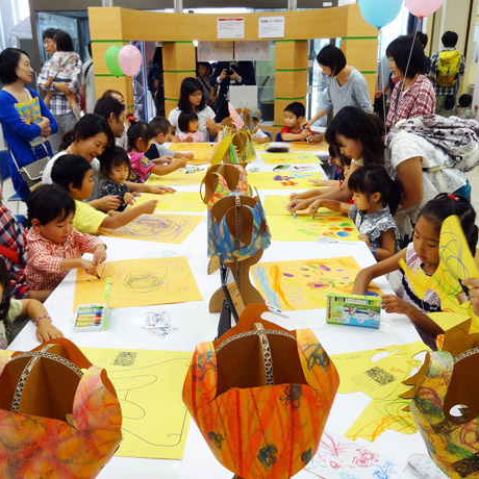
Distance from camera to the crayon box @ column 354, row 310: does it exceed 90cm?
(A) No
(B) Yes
B
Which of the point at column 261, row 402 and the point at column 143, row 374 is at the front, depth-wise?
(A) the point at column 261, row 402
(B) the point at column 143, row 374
A
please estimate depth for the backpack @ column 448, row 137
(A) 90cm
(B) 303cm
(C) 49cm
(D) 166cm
B
